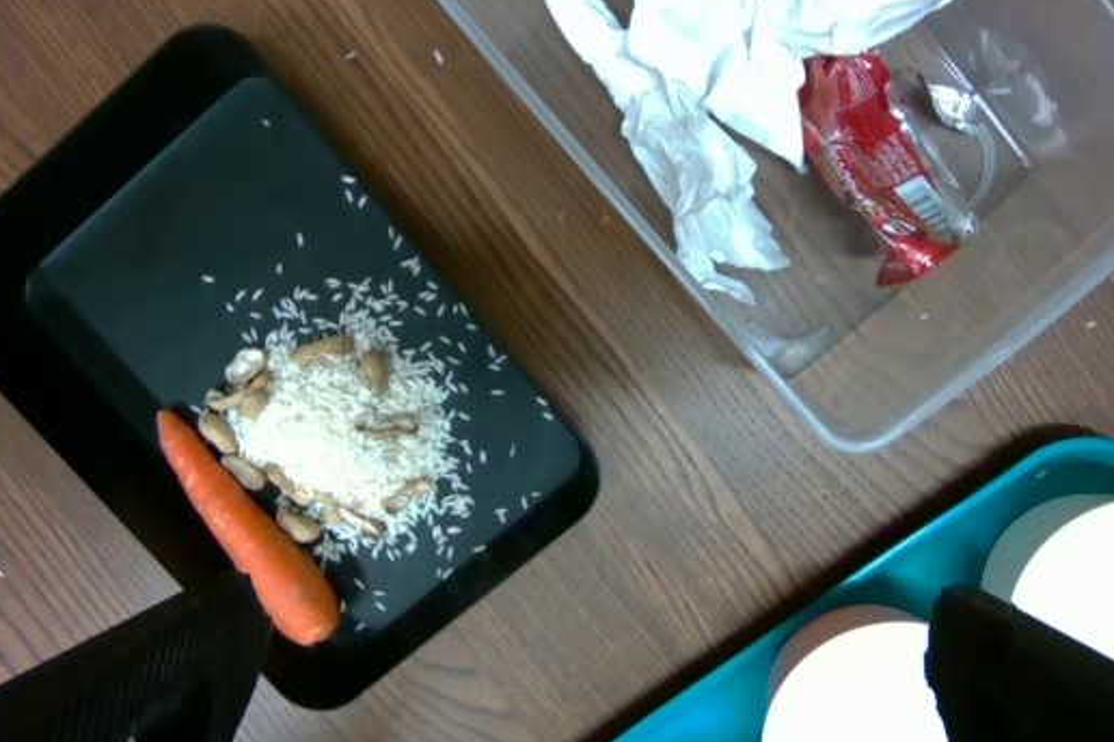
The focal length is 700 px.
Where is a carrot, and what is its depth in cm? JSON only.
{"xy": [296, 596], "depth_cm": 32.6}
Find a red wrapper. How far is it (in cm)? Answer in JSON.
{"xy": [862, 147], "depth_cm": 31.0}
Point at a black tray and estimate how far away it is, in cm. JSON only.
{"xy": [175, 193], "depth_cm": 33.1}
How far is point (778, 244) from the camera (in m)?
0.332
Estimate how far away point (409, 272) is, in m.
0.334
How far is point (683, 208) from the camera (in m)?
0.288
